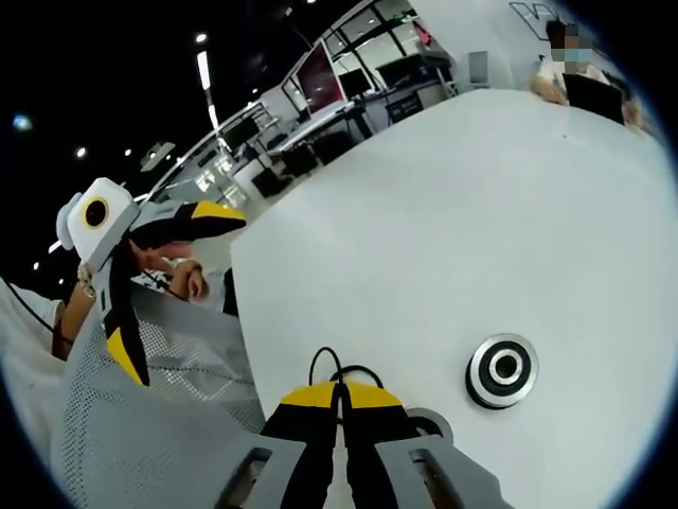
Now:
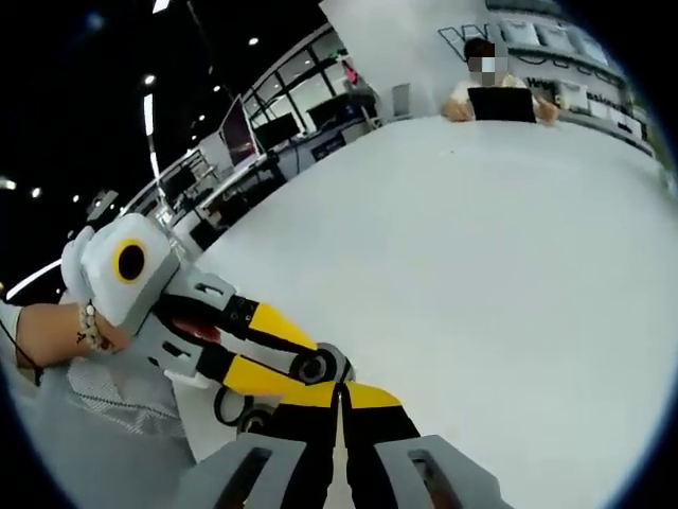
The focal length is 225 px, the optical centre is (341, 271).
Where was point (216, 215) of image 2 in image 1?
[280, 165]
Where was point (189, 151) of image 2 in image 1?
[250, 103]
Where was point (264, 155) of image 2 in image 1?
[351, 102]
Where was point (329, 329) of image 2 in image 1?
[493, 315]
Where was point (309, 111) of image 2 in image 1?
[379, 69]
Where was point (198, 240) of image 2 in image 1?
[261, 187]
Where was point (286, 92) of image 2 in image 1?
[352, 49]
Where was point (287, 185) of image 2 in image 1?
[375, 137]
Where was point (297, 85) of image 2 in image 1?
[362, 43]
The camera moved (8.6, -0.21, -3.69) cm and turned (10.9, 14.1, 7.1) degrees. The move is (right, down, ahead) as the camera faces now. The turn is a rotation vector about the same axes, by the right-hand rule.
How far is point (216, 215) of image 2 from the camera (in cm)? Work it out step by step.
In image 1: (280, 165)
Lens distortion: too large to triangulate
Depth by eye ~ 313.4 cm
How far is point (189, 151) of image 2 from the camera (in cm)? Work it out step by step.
In image 1: (250, 103)
Lens distortion: too large to triangulate
Depth by eye ~ 352.7 cm
